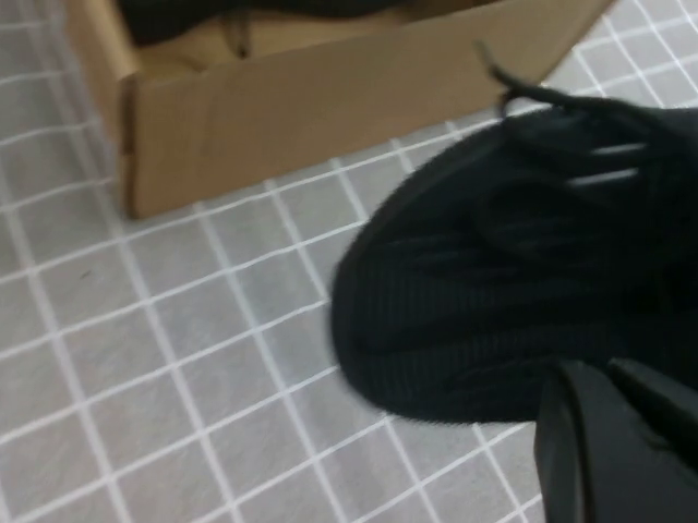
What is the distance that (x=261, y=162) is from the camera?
391mm

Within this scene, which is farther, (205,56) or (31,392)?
(205,56)

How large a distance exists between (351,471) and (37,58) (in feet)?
1.037

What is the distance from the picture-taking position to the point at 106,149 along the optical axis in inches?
15.83

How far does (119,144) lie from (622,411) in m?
0.283

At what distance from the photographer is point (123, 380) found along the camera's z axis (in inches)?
13.89

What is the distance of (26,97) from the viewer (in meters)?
0.403

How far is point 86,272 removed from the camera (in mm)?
370

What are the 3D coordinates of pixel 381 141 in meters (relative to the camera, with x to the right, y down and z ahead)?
(0.024, -0.093, 0.451)

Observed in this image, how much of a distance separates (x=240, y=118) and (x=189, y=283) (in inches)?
4.14

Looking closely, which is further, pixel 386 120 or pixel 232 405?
pixel 386 120

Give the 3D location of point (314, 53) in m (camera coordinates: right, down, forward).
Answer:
(-0.014, -0.104, 0.309)

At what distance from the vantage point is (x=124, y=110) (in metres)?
0.292

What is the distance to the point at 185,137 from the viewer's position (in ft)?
1.063

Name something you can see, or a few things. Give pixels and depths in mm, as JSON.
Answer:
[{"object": "grid-patterned mat", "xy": [165, 361], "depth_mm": 362}]

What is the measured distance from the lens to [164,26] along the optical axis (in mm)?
416

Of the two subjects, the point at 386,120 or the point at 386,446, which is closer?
the point at 386,446

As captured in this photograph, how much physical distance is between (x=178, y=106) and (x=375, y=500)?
22.8 centimetres
